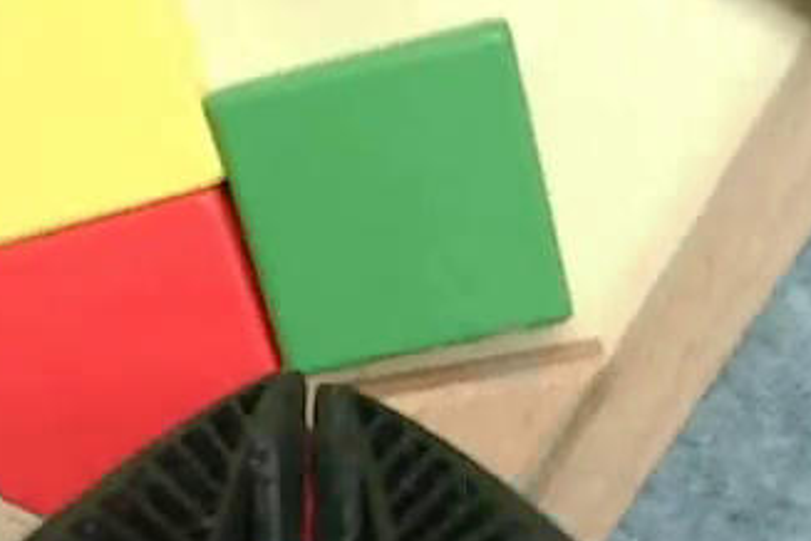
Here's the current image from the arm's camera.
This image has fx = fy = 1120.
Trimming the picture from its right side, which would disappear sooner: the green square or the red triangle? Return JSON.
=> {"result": "the green square"}
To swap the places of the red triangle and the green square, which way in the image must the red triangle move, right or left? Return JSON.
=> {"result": "right"}
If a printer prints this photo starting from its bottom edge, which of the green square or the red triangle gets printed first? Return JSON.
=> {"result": "the red triangle"}
